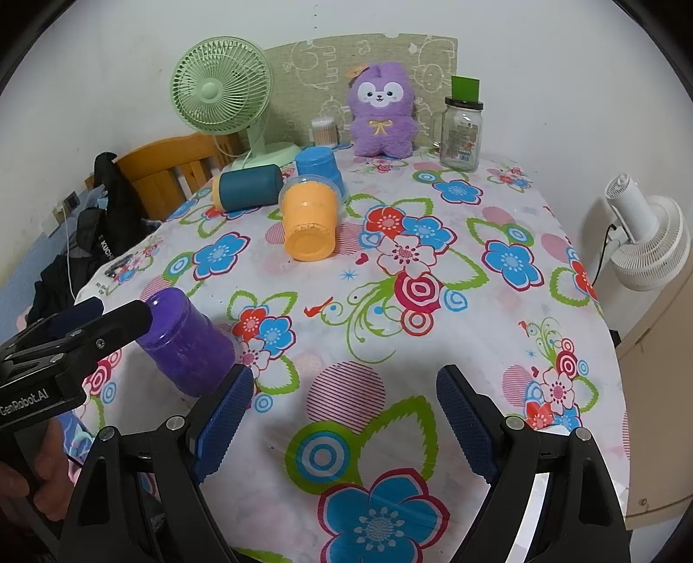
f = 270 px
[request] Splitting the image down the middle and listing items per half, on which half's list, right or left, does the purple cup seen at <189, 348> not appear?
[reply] right
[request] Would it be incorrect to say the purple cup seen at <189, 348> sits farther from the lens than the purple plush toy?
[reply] yes
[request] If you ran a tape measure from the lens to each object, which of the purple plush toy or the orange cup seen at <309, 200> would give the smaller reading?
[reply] the orange cup
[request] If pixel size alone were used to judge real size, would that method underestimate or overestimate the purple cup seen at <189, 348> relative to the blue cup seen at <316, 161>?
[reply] overestimate
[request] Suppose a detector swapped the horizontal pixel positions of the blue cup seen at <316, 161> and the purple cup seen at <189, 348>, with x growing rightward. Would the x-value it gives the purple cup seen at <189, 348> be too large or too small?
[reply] too large
